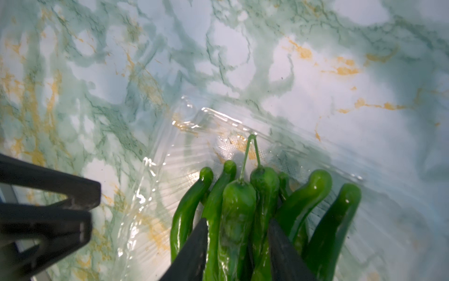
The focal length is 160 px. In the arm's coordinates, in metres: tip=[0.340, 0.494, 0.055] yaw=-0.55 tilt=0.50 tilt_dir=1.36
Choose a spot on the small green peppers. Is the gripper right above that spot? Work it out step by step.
Small green peppers: at (237, 208)
Spot straight below the gripper: (232, 227)
Error right in the image ≈ 0.003 m
Error up in the image ≈ 0.012 m
Image right, in the arm's axes = (cos(yaw), sin(yaw)) = (cos(-0.55), sin(-0.55)) = (0.853, -0.523)
Image up, in the arm's axes = (-sin(yaw), cos(yaw)) = (0.523, 0.853)
Move = error right × image right + error up × image up = 0.003 × (0.853, -0.523) + 0.012 × (0.523, 0.853) = (0.009, 0.009) m
New position = tip + move = (0.340, 0.494) + (0.009, 0.009) = (0.349, 0.503) m
Length of the move = √(0.009² + 0.009²) = 0.013 m
Lined up (within 0.02 m)? 0.013 < 0.02, so yes
